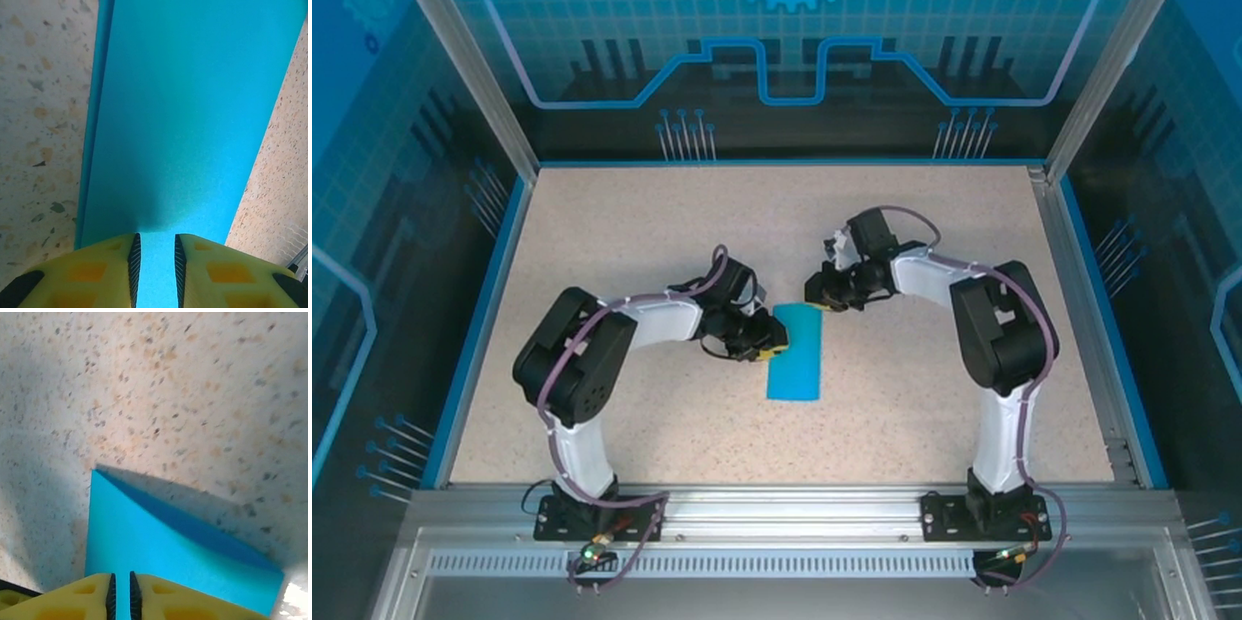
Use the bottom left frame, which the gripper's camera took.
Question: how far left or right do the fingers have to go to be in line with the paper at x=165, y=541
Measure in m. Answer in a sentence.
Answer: With respect to the gripper tips, the lateral displacement of the paper at x=165, y=541 is 0.018 m to the right.

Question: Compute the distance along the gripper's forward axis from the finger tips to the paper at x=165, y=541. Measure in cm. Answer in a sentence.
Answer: Counting only the direction the gripper points, the paper at x=165, y=541 is ahead of the jaw tips by 3.4 cm.

